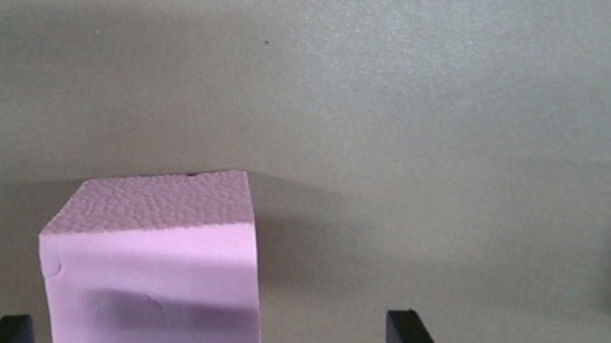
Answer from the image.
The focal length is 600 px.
Q1. Could you estimate how far the block @ (147, 258) is from the camera (m)? No need to be exact.
A1. 0.16 m

Q2. Checking alignment with the block @ (147, 258): does the arm go left or right?
A2. left

Q3. how about the block @ (147, 258), up or down from the gripper's centerline in the gripper cam?
A3. up

